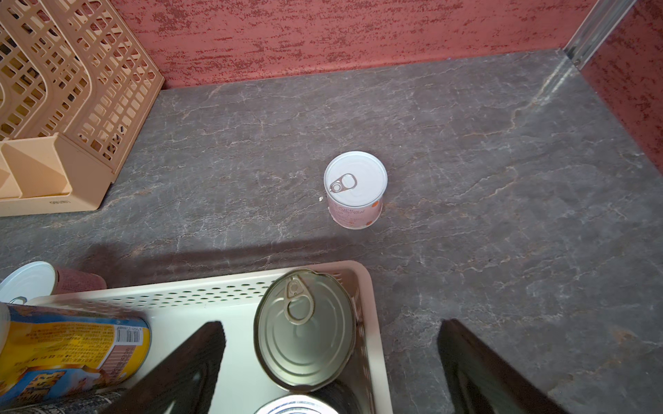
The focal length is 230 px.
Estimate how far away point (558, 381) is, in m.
0.221
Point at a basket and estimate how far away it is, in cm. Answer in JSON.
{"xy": [81, 36], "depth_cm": 36.2}
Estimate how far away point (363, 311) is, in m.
0.190
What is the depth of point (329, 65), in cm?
50.0
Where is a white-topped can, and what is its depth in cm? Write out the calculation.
Location: (355, 173)
Opposite edges: (327, 195), (386, 184)
Apparent size = √((386 − 327)² + (195 − 184)²) = 60 px
Physical size ≈ 7.0 cm
Distance from the camera = focal length × physical size / apparent size = 230 × 7.0 / 60 = 26.8 cm
